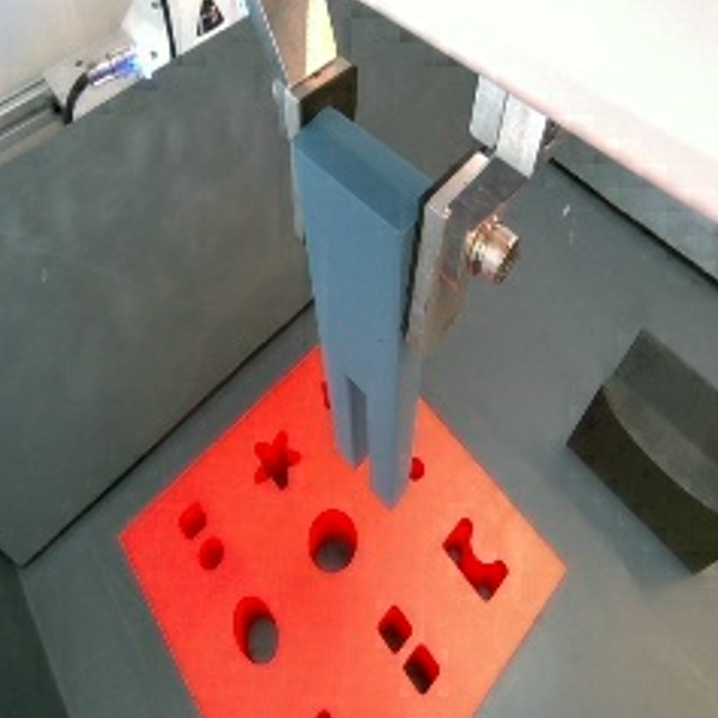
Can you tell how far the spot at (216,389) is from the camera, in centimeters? 45.1 cm.
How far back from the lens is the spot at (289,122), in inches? Somewhere near 5.3 in.
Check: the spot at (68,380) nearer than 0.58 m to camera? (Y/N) Y.
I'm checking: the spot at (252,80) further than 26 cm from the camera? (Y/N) Y.
